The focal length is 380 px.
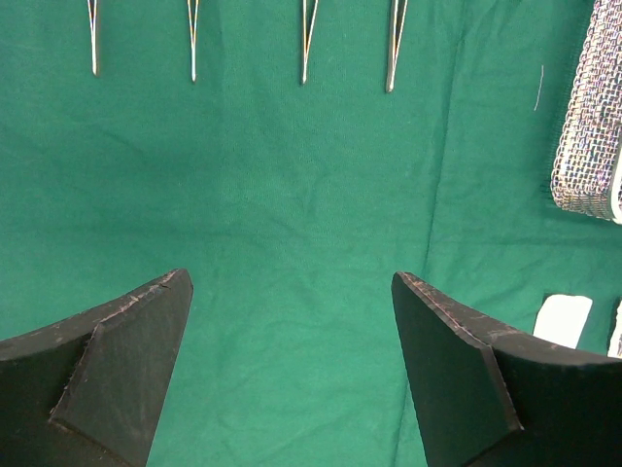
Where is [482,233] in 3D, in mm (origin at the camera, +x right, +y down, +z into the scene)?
(162, -4, 343)

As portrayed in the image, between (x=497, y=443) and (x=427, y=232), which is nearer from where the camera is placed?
(x=497, y=443)

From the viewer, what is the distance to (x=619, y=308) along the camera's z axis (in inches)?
15.38

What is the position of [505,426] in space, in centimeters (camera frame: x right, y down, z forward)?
(3.5, 3.3, 6.6)

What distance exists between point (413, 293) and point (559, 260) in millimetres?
324

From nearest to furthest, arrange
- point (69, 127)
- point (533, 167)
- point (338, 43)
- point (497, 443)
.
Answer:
1. point (497, 443)
2. point (69, 127)
3. point (338, 43)
4. point (533, 167)

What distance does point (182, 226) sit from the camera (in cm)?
29.2

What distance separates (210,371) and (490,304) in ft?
0.870

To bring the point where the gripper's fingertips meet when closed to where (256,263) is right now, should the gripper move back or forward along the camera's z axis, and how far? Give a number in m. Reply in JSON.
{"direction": "forward", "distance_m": 0.160}

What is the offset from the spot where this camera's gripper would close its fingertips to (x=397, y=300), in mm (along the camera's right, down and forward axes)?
(40, 7, -7)

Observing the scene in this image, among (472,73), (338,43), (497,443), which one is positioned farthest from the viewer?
(472,73)

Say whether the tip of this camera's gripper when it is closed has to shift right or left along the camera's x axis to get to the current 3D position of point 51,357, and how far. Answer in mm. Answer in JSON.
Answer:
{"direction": "left", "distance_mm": 42}

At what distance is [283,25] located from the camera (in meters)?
0.274

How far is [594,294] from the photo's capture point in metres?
0.385

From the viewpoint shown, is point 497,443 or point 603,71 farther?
point 603,71

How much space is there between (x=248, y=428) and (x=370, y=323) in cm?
14.6

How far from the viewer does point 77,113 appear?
262 millimetres

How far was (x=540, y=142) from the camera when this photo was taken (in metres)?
0.334

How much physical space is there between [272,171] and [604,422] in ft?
0.872

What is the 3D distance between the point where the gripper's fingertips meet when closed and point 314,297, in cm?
18.1

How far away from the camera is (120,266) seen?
0.290 meters

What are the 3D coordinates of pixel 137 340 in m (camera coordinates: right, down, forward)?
(-0.046, 0.028, 0.105)

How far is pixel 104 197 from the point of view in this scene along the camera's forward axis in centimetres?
27.7

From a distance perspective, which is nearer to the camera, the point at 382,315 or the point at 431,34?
the point at 431,34

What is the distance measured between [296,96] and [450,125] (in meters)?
0.131

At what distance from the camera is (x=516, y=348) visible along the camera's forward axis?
0.073m

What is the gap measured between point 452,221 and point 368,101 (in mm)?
127
